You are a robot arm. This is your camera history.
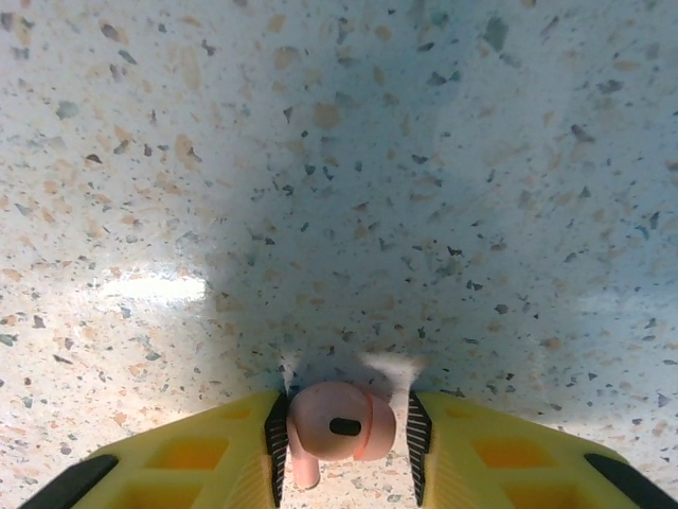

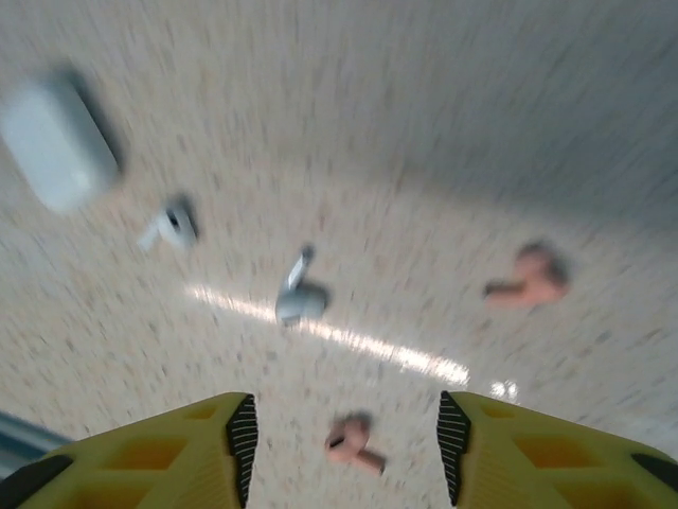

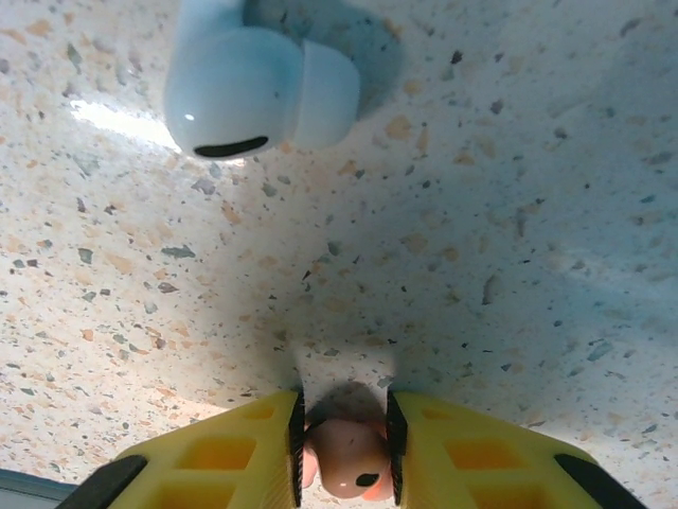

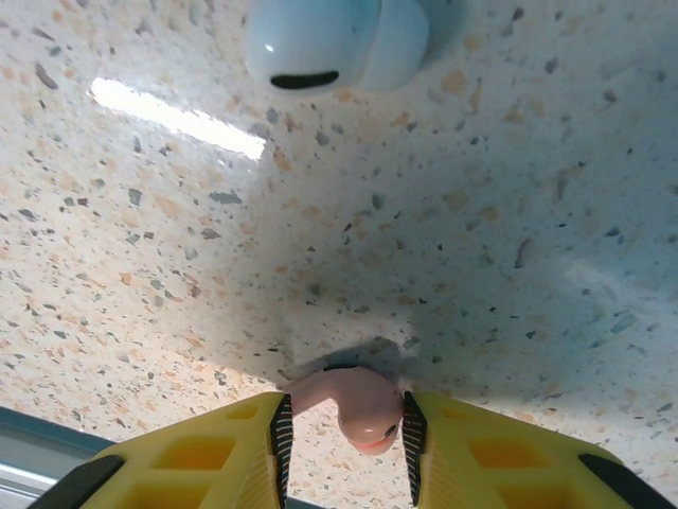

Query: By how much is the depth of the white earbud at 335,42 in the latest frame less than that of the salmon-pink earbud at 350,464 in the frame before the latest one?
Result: 3.6 centimeters
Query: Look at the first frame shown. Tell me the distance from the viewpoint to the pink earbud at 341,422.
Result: about 7.9 centimeters
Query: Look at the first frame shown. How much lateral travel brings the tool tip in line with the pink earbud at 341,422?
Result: 0.1 centimeters to the left
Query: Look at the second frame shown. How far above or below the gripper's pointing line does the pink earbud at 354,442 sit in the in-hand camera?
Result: 9.4 centimeters down
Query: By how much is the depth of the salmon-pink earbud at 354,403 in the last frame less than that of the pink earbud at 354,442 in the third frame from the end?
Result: 10.8 centimeters
